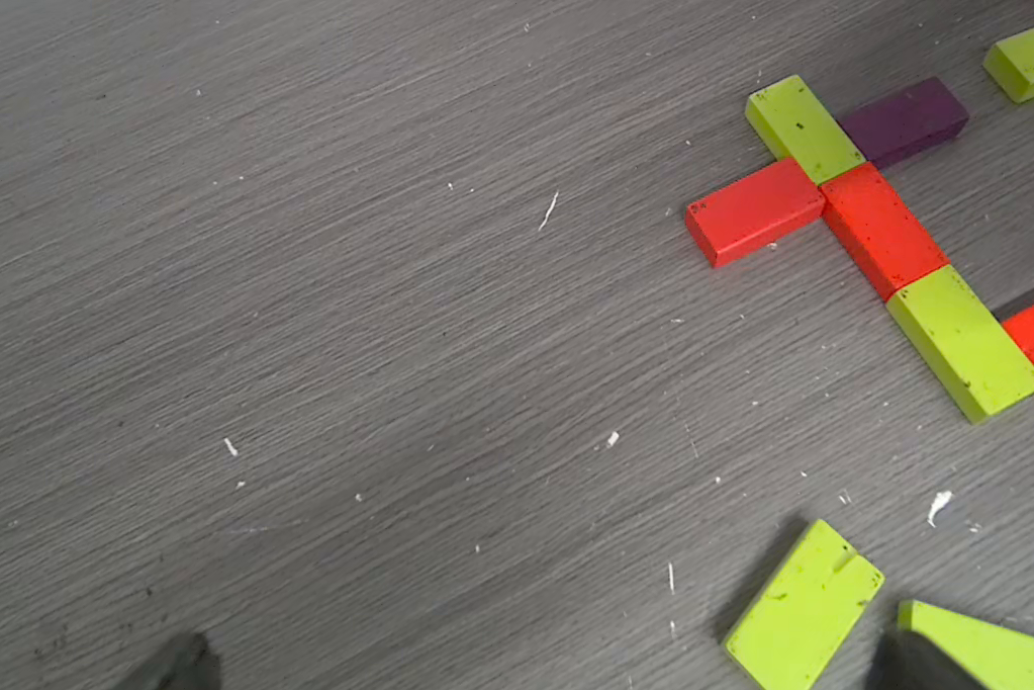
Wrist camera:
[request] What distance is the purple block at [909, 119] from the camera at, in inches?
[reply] 13.3 in.
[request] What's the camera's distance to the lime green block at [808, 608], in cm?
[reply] 25.1 cm.
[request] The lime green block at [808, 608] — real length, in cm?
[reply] 5.8 cm.
